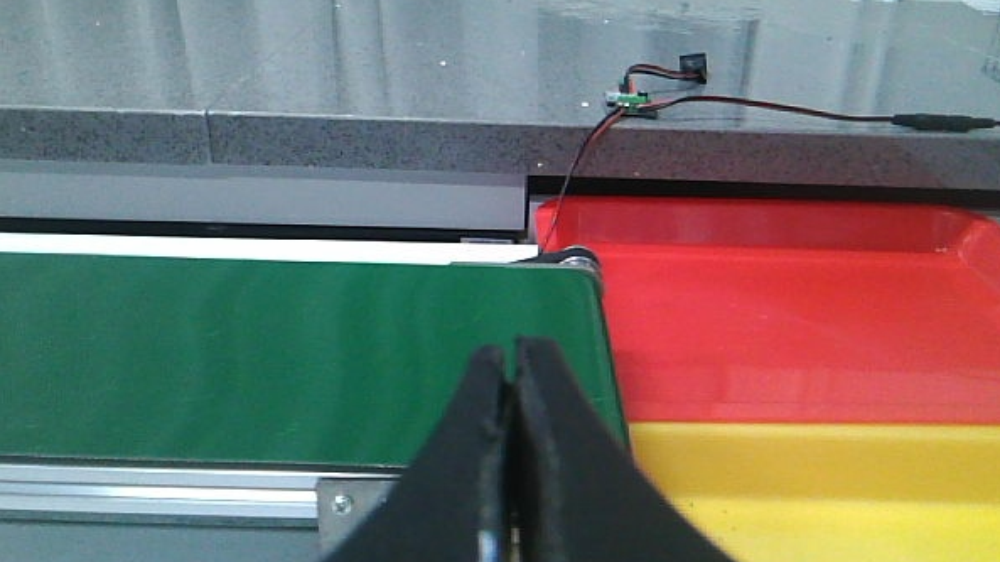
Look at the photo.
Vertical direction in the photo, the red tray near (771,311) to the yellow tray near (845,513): down.
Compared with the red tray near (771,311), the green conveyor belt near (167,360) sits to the left in the photo.
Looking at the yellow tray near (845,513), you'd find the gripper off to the left in this shot.
